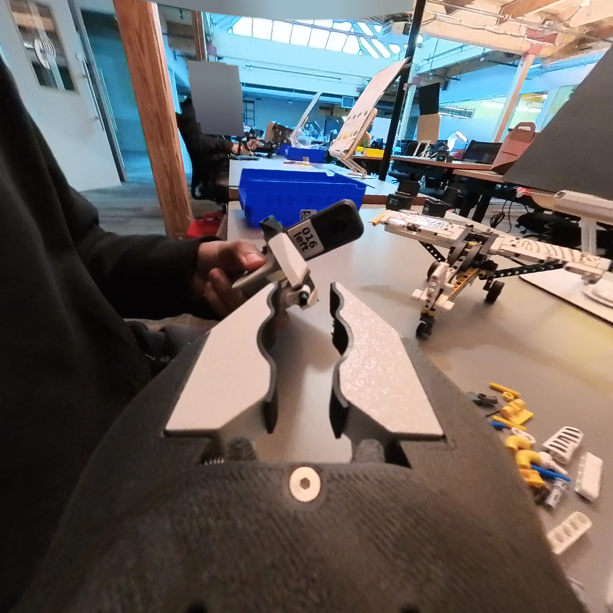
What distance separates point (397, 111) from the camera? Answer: 1.51m
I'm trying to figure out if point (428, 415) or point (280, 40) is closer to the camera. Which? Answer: point (428, 415)
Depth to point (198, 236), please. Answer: 1.82m
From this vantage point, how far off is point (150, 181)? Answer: 4.46m
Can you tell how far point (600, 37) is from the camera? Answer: 4.50m
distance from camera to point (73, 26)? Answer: 3.32m
